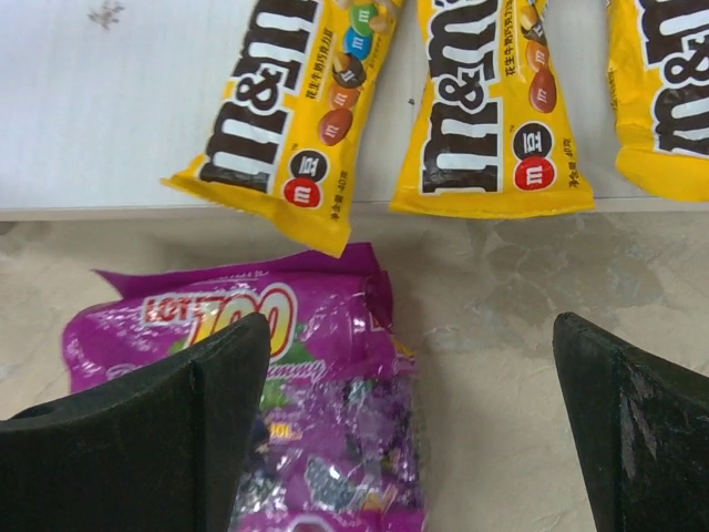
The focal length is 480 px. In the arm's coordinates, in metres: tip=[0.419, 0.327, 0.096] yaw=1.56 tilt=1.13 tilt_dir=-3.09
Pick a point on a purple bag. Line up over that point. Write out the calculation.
Purple bag: at (330, 464)
Where the gripper would land: (438, 345)
Offset right in the picture ≈ -0.035 m
Offset up in the picture ≈ -0.047 m
Picture right, in the arm's axes = (cos(yaw), sin(yaw)) = (cos(1.56), sin(1.56)) = (0.011, 1.000)
Picture up, in the arm's axes = (-sin(yaw), cos(yaw)) = (-1.000, 0.011)
Move = offset right × picture right + offset up × picture up = -0.035 × (0.011, 1.000) + (-0.047) × (-1.000, 0.011) = (0.047, -0.036) m
New position = tip + move = (0.419, 0.327) + (0.047, -0.036) = (0.466, 0.291) m
Length of the move = √(0.047² + (-0.036)²) = 0.059 m
Lined up already (within 0.02 m)? 0.059 ≥ 0.02, so no
